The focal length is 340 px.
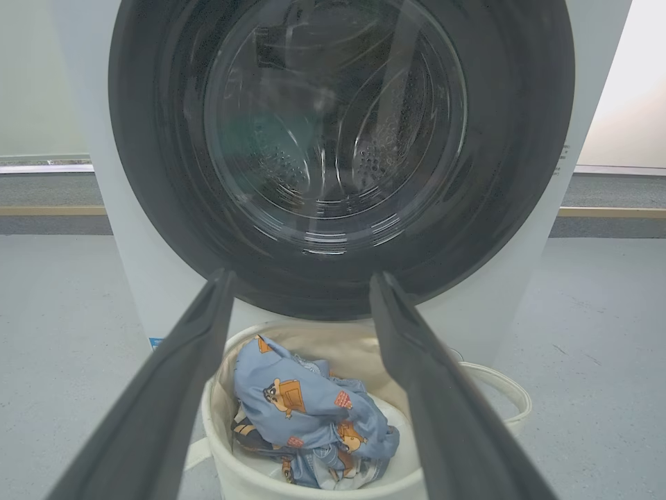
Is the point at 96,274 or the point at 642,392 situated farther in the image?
the point at 96,274

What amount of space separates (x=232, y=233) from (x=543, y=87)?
0.39m

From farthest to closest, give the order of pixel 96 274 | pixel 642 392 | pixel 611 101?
pixel 611 101 > pixel 96 274 > pixel 642 392

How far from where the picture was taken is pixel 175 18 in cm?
30.8

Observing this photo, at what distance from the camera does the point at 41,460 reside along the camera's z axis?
20.27 inches

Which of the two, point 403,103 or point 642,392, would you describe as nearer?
point 403,103

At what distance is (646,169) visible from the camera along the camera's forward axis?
5.251 feet

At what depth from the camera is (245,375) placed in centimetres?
43.5

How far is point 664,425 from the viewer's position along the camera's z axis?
64.3 cm

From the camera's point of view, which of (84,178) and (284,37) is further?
(84,178)

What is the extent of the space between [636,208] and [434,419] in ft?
5.31

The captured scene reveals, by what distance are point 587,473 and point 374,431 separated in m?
0.43

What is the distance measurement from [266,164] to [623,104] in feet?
5.66

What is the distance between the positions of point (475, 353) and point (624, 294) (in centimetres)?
71.0

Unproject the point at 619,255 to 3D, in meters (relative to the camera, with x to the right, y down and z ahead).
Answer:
(0.975, 0.020, 1.194)

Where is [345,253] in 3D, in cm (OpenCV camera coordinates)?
(1.6, 0.5, 48.5)

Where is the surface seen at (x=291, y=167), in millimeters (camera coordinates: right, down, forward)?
(-59, -113, 462)

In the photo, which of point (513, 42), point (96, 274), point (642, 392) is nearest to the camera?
point (513, 42)

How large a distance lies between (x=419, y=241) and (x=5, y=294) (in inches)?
44.39

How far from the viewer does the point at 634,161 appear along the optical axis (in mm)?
1571

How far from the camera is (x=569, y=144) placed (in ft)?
1.37

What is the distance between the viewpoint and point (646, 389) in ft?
2.35

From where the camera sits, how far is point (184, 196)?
0.41m
